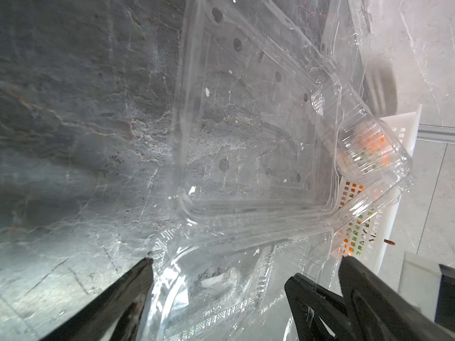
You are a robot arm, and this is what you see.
To center on the container at pixel <274, 127>, the arm must translate right.
The up/down move of the end effector in its own frame that lines it up with the container at pixel <274, 127> is 0.027 meters up.
The fingertips would draw even with the container at pixel <274, 127> after a forward move of 0.139 meters.
